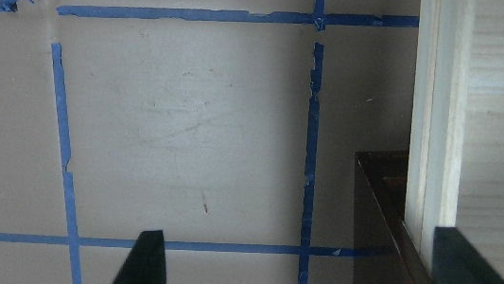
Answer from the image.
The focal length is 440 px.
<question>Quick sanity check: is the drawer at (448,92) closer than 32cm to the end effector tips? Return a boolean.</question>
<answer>True</answer>
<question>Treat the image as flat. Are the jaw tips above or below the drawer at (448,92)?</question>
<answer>Below</answer>
